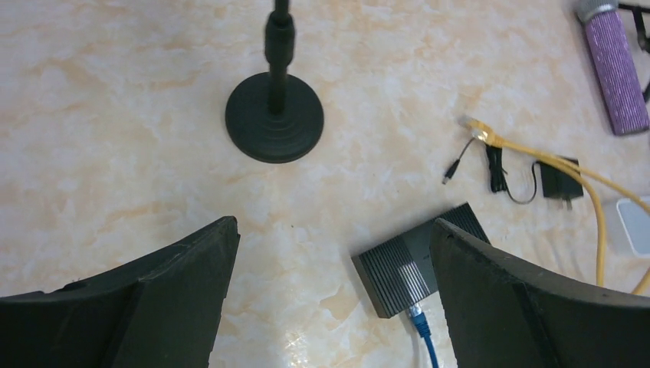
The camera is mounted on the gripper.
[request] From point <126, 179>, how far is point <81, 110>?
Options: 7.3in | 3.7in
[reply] 3.7in
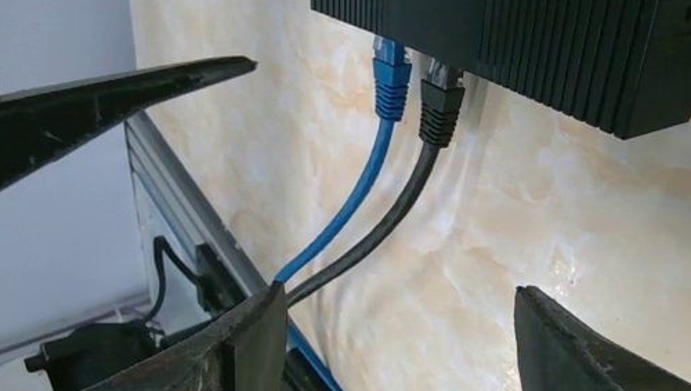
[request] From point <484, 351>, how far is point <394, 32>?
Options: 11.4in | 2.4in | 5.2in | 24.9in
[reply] 5.2in
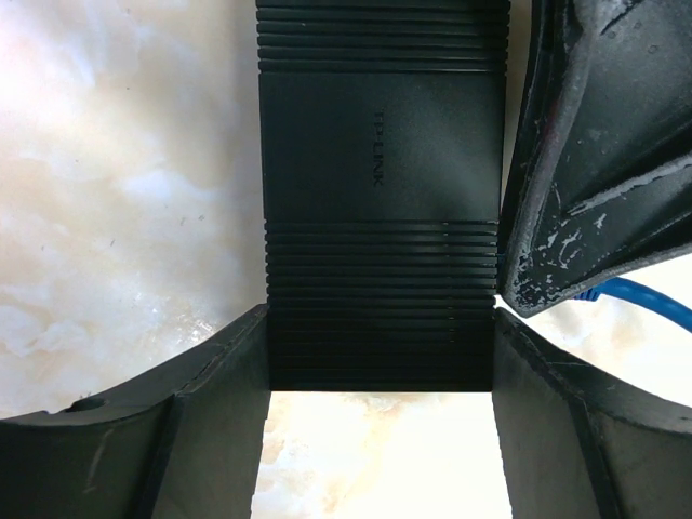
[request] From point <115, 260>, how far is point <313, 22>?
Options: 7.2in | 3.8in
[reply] 3.8in
